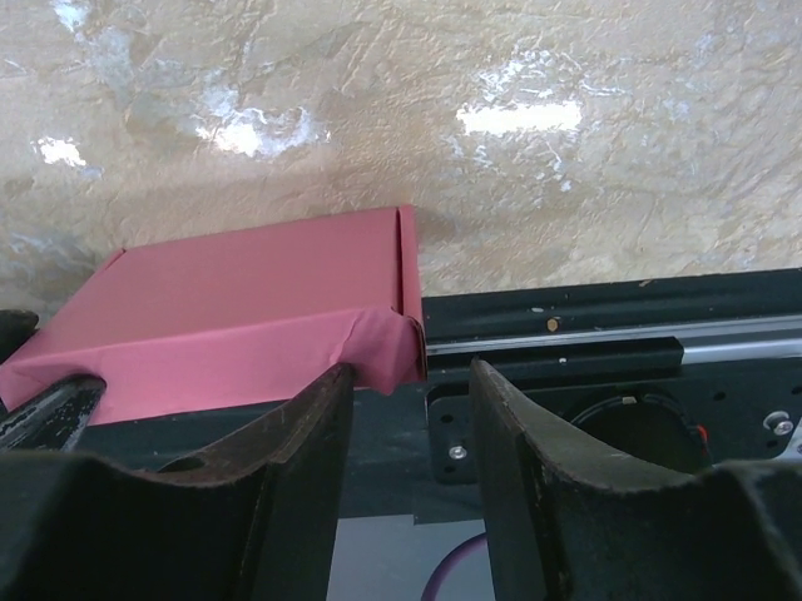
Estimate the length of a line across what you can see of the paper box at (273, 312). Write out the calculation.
True span ≈ 12.1 cm
Edge pixels: (32, 338), (420, 297)
Apparent span = sqrt((420 - 32)^2 + (338 - 297)^2) = 390 px
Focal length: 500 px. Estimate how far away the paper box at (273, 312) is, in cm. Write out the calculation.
Distance = focal length * true span / apparent span = 500 * 12.1 / 390 = 15.5 cm
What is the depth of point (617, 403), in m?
0.246
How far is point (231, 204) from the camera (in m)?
0.199
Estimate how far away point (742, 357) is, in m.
0.253
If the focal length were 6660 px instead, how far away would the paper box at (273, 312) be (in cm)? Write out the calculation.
Distance = focal length * true span / apparent span = 6660 * 12.1 / 390 = 206.6 cm
